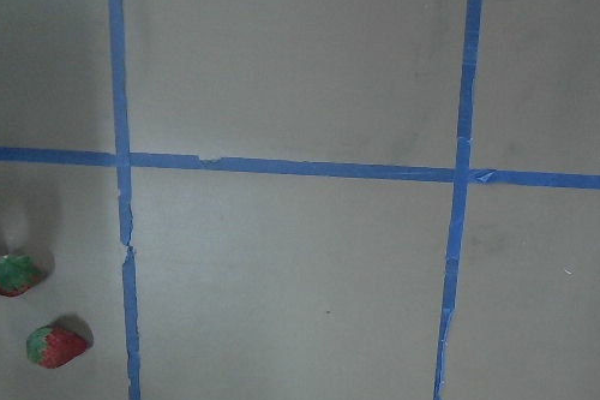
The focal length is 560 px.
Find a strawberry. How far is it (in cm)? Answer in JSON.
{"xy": [54, 345], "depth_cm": 40.3}
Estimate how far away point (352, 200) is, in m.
0.41
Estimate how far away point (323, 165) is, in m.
0.40
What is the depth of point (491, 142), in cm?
39.6
